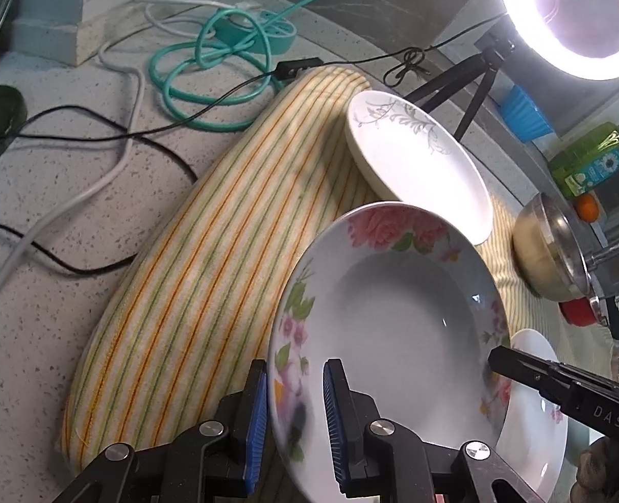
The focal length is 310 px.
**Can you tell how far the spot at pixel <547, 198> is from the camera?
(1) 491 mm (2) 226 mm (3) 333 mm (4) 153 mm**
(3)

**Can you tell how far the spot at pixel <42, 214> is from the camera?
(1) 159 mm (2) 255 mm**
(1)

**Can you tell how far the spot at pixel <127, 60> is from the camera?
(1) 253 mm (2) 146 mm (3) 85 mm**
(1)

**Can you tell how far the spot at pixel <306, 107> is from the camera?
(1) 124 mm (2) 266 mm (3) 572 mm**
(2)

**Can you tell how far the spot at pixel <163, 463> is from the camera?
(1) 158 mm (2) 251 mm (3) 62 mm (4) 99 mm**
(3)

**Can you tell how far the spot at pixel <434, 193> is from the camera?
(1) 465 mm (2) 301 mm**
(2)

